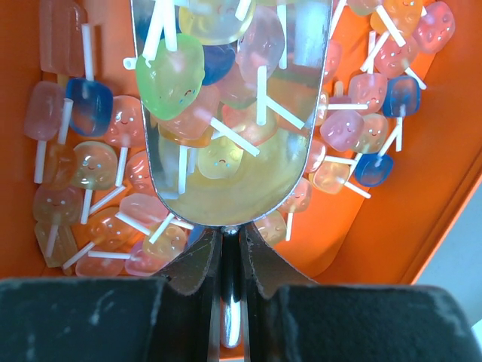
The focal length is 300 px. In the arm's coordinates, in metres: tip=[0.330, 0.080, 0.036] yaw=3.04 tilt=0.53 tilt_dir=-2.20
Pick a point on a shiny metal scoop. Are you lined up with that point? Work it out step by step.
Shiny metal scoop: pixel (236, 200)
Where the gripper would land: (223, 204)
Gap right in the picture: about -0.006 m, after correcting for the viewing angle (in raw pixels, the point is right of the landing spot)
Gap up in the picture: about 0.026 m
Picture right, in the arm's axes = (cos(yaw), sin(yaw)) = (cos(3.04), sin(3.04)) = (-0.995, 0.101)
Picture up, in the arm's axes = (-sin(yaw), cos(yaw)) = (-0.101, -0.995)
Move = gap right * picture right + gap up * picture up = -0.006 * (-0.995, 0.101) + 0.026 * (-0.101, -0.995) = (0.003, -0.026) m
New position = tip + move = (0.330, 0.080) + (0.003, -0.026) = (0.333, 0.054) m
Length of the move = sqrt(0.003^2 + (-0.026)^2) = 0.026 m
Lined up (within 0.02 m)? 0.026 >= 0.02, so no
